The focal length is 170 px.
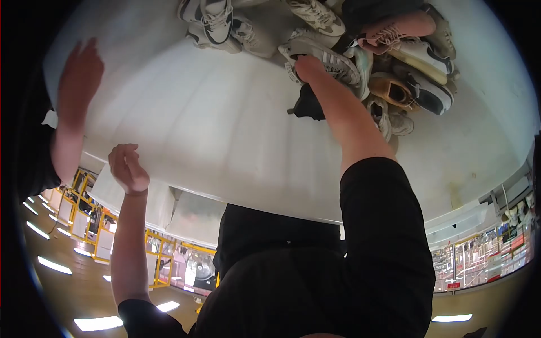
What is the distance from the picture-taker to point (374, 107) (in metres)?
0.634

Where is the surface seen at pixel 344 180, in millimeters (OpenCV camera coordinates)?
(96, 9, 260)

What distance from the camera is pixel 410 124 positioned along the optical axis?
0.647 meters

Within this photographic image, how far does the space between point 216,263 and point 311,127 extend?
56.5 centimetres

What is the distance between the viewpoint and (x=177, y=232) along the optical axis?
6.698 ft

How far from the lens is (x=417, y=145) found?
2.041ft

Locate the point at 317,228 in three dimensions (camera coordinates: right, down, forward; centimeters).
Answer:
(9.0, 14.2, 43.8)

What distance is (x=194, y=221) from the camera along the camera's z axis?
2.093 metres

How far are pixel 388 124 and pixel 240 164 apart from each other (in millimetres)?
656

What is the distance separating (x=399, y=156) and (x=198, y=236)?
8.071ft

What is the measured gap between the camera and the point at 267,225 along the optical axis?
436 millimetres

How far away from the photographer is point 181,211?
2.080m

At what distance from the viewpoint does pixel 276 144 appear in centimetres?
45.4

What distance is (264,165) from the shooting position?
411 mm

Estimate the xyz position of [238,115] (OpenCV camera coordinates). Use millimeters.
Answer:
(-119, -157, 426)
